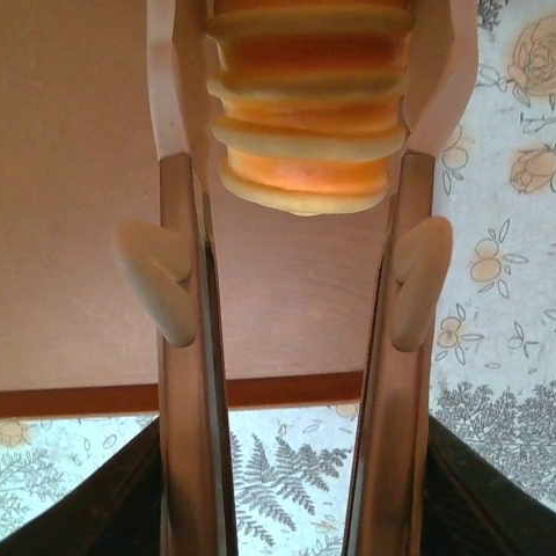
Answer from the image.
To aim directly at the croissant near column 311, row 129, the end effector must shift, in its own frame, up.
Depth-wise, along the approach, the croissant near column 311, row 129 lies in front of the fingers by 6.8 centimeters.
